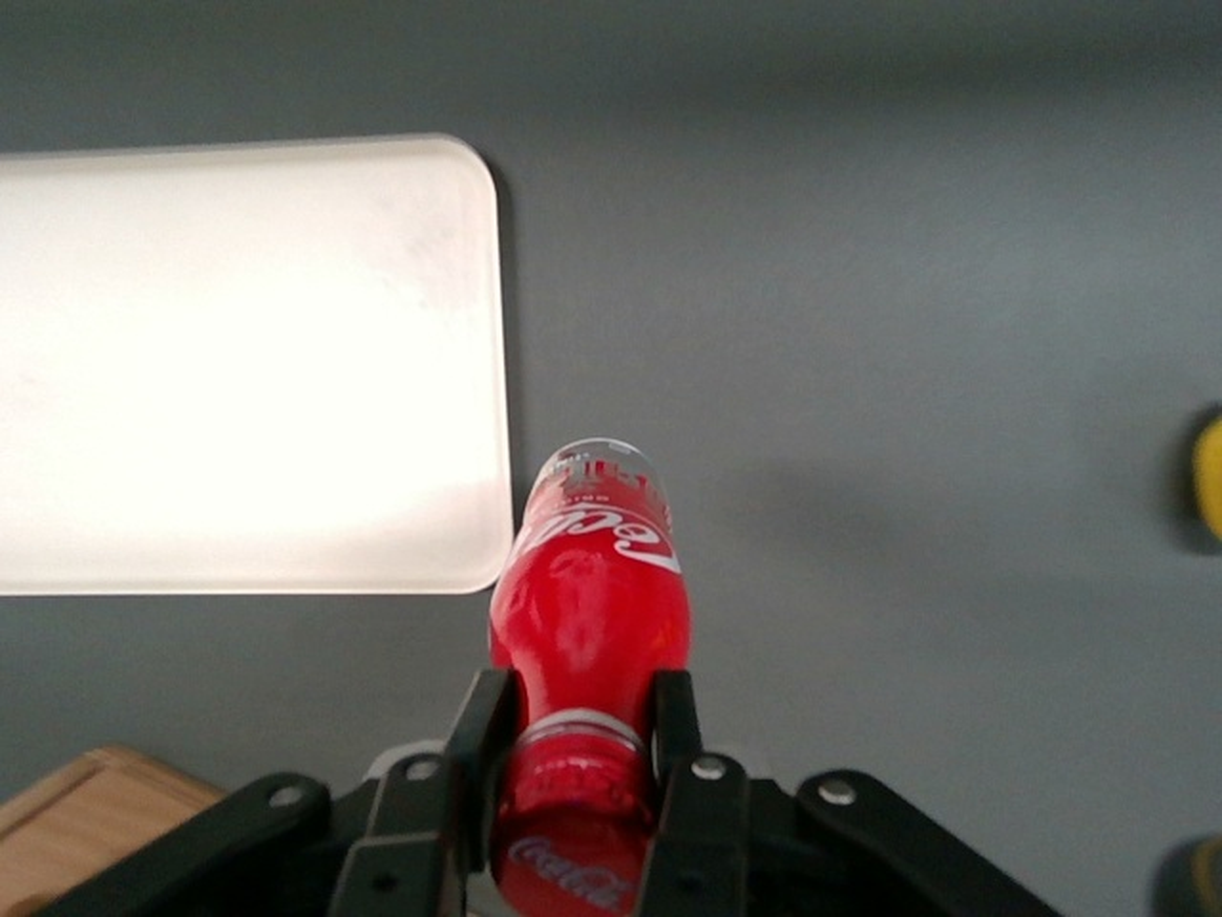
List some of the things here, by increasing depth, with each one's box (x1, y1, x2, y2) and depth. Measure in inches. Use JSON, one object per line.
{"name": "white tray", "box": [0, 138, 512, 594], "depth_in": 17.6}
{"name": "wooden board", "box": [0, 747, 223, 917], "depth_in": 18.1}

